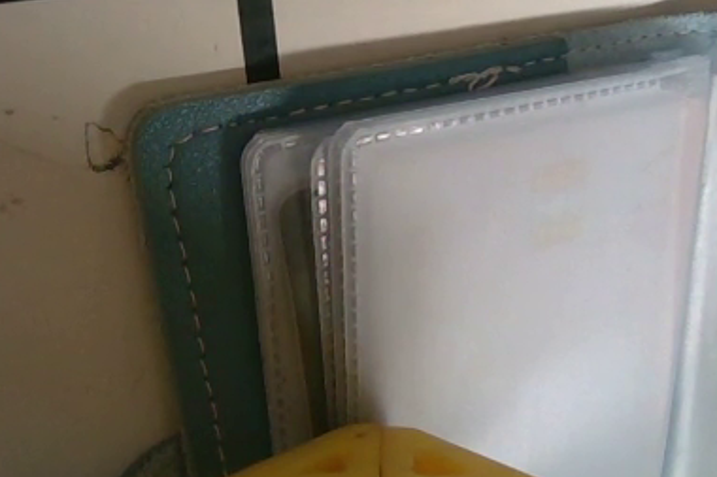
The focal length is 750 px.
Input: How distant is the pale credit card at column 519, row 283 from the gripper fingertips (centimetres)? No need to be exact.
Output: 3 centimetres.
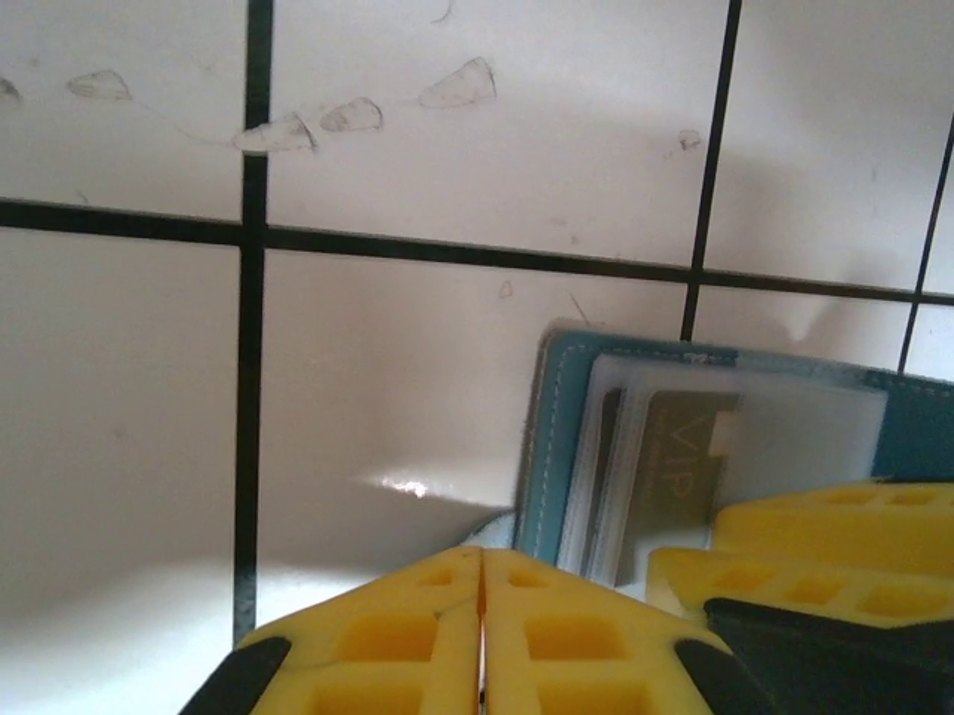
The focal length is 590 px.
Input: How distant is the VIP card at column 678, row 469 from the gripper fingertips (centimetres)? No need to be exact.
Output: 6 centimetres.
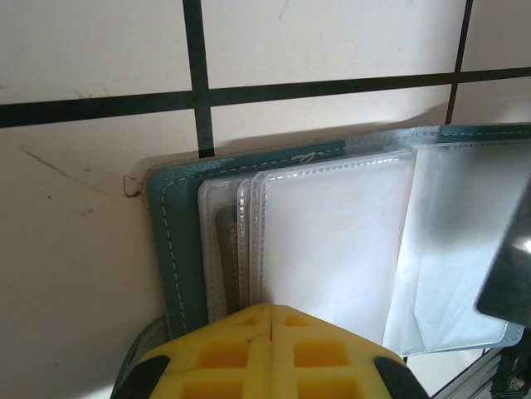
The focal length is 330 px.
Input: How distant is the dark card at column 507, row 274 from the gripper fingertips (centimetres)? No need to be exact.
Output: 12 centimetres.
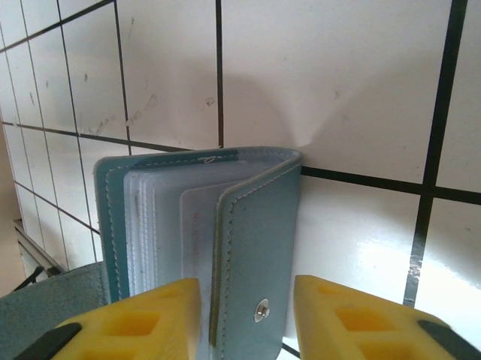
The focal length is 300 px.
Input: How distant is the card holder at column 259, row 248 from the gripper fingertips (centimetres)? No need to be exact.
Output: 2 centimetres.
